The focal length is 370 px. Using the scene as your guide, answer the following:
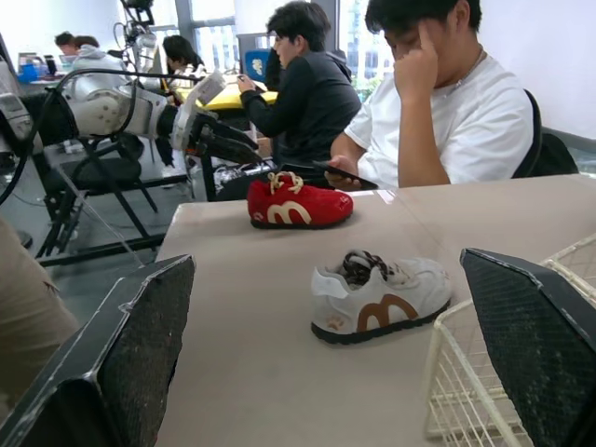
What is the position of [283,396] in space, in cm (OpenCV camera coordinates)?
(-1.2, 13.5, 28.8)

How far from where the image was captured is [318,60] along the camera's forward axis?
51.29 inches

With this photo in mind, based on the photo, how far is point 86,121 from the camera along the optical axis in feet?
1.397

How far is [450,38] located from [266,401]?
2.566 feet

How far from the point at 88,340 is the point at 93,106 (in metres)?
0.444

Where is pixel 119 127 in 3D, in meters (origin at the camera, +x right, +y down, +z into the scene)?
(-0.225, -0.124, 0.457)

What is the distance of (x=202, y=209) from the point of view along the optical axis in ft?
2.033

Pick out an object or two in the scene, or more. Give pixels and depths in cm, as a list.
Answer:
- white shoe (377, 297): 31.6 cm

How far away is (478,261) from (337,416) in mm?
222

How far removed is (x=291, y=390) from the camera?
0.964 feet

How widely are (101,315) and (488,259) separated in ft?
0.280

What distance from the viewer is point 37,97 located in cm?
39.0

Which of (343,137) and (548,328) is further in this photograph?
(343,137)

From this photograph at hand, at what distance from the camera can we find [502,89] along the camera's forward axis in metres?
0.729

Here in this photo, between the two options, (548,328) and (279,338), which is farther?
(279,338)

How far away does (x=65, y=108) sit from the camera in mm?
407

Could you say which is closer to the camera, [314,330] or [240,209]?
[314,330]

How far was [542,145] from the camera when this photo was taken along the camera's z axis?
70.7cm
